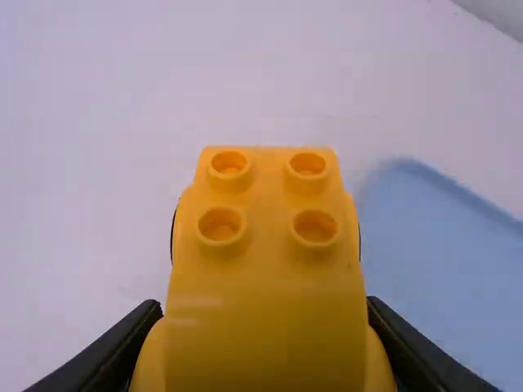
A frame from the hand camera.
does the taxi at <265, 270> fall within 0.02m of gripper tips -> no
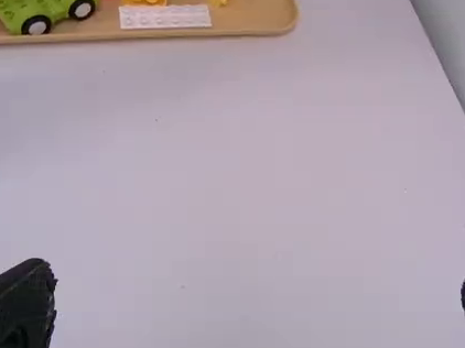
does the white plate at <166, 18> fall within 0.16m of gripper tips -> no
